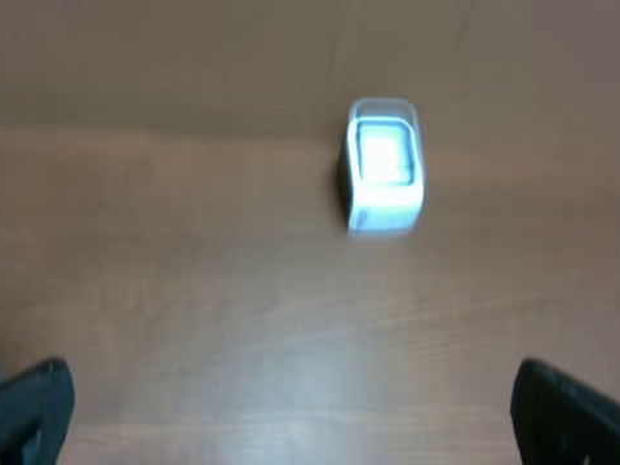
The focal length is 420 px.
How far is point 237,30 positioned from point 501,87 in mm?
362

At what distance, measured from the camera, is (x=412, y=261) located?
53.3 cm

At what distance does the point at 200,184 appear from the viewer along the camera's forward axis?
54.1 centimetres

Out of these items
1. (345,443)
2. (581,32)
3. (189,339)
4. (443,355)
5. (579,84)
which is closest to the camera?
(345,443)

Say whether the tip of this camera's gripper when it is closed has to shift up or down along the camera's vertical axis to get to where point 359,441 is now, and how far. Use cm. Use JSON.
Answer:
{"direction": "down", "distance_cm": 16.7}

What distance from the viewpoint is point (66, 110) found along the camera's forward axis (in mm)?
553

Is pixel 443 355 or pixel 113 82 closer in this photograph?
pixel 443 355

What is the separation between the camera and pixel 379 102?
589 millimetres

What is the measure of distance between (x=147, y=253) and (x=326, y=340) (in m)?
0.225

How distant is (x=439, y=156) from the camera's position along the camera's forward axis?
25.49 inches

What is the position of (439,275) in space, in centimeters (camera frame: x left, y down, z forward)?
(-15.9, 5.4, 52.8)

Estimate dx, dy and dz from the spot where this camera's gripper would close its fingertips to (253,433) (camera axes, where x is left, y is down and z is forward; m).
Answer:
(0.047, 0.156, 0.298)

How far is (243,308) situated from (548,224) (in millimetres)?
446

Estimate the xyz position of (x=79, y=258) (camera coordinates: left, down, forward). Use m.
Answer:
(0.259, 0.030, 0.455)

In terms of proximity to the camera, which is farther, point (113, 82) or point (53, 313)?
point (113, 82)

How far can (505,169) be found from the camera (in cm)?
65.6

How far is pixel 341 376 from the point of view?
17.22 inches

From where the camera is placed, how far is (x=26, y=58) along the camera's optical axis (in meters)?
0.485

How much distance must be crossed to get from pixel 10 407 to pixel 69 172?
20.51 inches

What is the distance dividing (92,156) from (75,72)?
10.5 cm

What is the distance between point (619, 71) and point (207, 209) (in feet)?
1.884

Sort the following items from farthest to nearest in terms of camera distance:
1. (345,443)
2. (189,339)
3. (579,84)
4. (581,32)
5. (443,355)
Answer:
(579,84) > (581,32) > (443,355) > (189,339) > (345,443)

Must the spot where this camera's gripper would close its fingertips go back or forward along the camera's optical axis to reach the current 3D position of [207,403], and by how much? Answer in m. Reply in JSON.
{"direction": "forward", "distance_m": 0.304}

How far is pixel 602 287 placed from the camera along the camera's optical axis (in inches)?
22.19

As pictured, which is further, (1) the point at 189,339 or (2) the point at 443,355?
(2) the point at 443,355

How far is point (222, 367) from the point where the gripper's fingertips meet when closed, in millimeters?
351

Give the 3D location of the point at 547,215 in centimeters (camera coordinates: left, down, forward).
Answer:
(-33.9, -2.5, 61.9)
